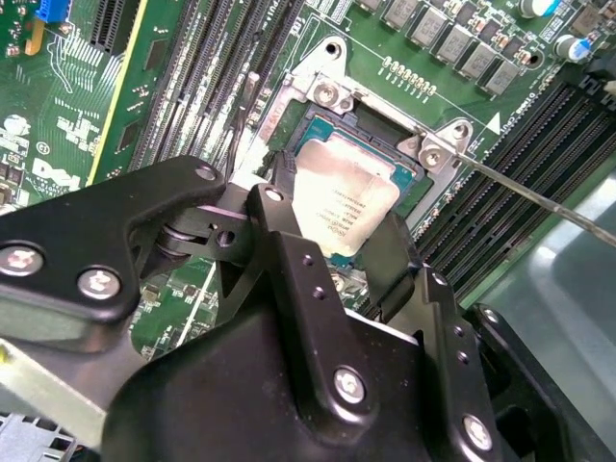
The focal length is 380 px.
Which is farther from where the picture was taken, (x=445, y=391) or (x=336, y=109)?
(x=336, y=109)

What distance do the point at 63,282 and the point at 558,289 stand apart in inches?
6.61

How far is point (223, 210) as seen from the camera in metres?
0.110

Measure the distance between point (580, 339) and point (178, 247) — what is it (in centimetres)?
14.1

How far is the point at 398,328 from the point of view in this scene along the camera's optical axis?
0.110 m

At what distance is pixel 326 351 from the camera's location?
0.223ft

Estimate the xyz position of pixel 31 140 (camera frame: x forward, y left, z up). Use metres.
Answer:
(0.150, 0.110, 0.035)

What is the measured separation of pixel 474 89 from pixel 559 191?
57 mm

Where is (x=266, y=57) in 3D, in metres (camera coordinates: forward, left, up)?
(0.131, 0.014, 0.059)

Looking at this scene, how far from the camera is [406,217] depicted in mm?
162

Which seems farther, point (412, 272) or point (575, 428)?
point (412, 272)

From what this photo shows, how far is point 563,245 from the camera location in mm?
159

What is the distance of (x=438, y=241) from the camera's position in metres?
0.166

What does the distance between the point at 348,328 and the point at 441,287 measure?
5.1 cm

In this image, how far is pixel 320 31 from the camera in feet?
0.418

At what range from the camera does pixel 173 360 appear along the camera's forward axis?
2.42 inches

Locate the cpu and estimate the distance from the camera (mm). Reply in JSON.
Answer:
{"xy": [341, 207], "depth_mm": 153}

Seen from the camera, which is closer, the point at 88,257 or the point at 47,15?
the point at 88,257
